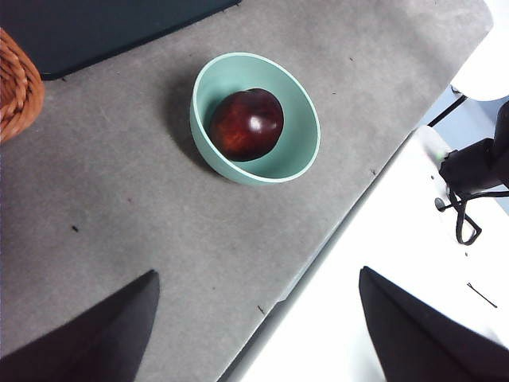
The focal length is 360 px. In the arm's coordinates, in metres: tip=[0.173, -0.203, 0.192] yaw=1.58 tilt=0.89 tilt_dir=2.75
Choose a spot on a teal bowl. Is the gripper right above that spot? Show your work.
Teal bowl: at (231, 73)
Where the gripper would land: (161, 324)
Error right in the picture ≈ 0.031 m
Error up in the picture ≈ 0.213 m
Picture right, in the arm's axes = (cos(yaw), sin(yaw)) = (cos(1.58), sin(1.58)) = (-0.009, 1.000)
Picture up, in the arm's axes = (-sin(yaw), cos(yaw)) = (-1.000, -0.009)
Move = error right · picture right + error up · picture up = 0.031 · (-0.009, 1.000) + 0.213 · (-1.000, -0.009) = (-0.213, 0.029) m
New position = tip + move = (0.173, -0.203) + (-0.213, 0.029) = (-0.040, -0.174) m
Length of the move = √((-0.213)² + 0.029²) = 0.215 m
Lined up (within 0.02 m)? 0.215 ≥ 0.02, so no
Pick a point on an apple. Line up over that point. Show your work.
Apple: at (246, 122)
Where the gripper would land: (161, 324)
Error right in the picture ≈ 0.040 m
Error up in the picture ≈ 0.151 m
Picture right, in the arm's axes = (cos(yaw), sin(yaw)) = (cos(1.58), sin(1.58)) = (-0.009, 1.000)
Picture up, in the arm's axes = (-sin(yaw), cos(yaw)) = (-1.000, -0.009)
Move = error right · picture right + error up · picture up = 0.040 · (-0.009, 1.000) + 0.151 · (-1.000, -0.009) = (-0.151, 0.039) m
New position = tip + move = (0.173, -0.203) + (-0.151, 0.039) = (0.022, -0.164) m
Length of the move = √((-0.151)² + 0.039²) = 0.156 m
Lined up already (within 0.02 m)? 0.156 ≥ 0.02, so no
